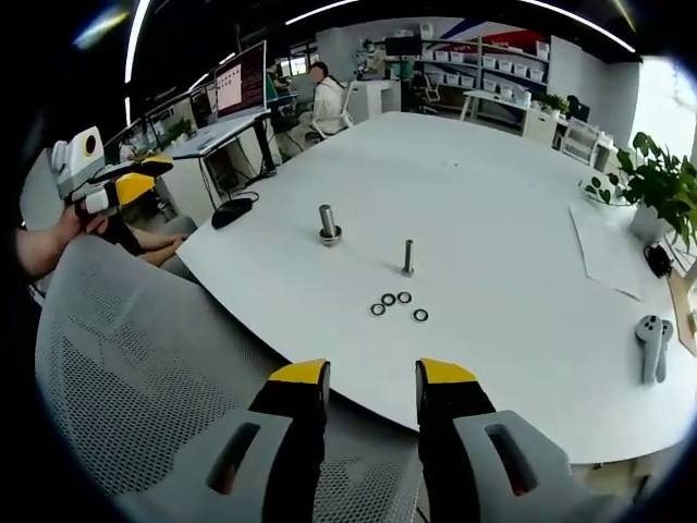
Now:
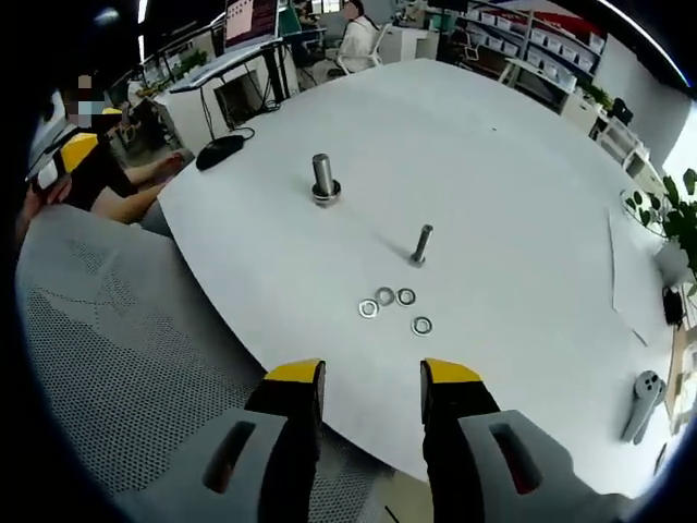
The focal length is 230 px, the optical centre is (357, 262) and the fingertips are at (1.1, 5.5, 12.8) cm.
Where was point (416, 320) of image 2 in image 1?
[415, 312]
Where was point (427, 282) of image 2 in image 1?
[419, 285]
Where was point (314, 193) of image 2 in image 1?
[321, 236]
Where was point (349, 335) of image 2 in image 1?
[363, 331]
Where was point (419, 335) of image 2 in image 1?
[419, 322]
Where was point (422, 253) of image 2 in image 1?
[409, 264]
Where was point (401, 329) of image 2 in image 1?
[404, 320]
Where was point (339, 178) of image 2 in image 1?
[339, 223]
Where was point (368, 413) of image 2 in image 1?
[388, 385]
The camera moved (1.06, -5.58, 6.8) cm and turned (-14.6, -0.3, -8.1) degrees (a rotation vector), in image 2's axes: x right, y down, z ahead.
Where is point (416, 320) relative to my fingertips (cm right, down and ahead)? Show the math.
In image 1: (415, 312)
Lens distortion: small
Corrected for the turn = (415, 312) rotated by (14.6, 0.3, 8.1) degrees = (411, 260)
Parallax in y = 260 − 320 = -60 px
Pixels from centre = 260 − 262 = -2 px
Depth = (focal length × move down − pixels from centre × move ahead) / parallax = (230 × (-5.58) − (-2) × 6.8) / (-60) = (-1283.4 − (-13.6)) / (-60) = -1269.8 / (-60) = 21.2 cm
Right of the camera ≈ 5.7 cm
Down from the camera ≈ 5.6 cm
Offset = (right, down, depth) − fingertips = (5.7, 5.6, 21.2) − (1.1, 5.5, 12.8) = (4.6, 0.1, 8.4) cm
If I closed now, would that point be between the fingertips? no
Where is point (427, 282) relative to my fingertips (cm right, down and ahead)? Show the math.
In image 1: (419, 285)
Lens distortion: small
Corrected for the turn = (419, 285) rotated by (14.6, 0.3, 8.1) degrees = (421, 235)
Parallax in y = 235 − 282 = -47 px
Pixels from centre = 235 − 262 = -27 px
Depth = (focal length × move down − pixels from centre × move ahead) / parallax = (230 × (-5.58) − (-27) × 6.8) / (-47) = (-1283.4 − (-183.6)) / (-47) = -1099.8 / (-47) = 23.4 cm
Right of the camera ≈ 7.4 cm
Down from the camera ≈ 2.1 cm
Offset = (right, down, depth) − fingertips = (7.4, 2.1, 23.4) − (1.1, 5.5, 12.8) = (6.3, -3.4, 10.6) cm
If I closed now, would that point be between the fingertips? no
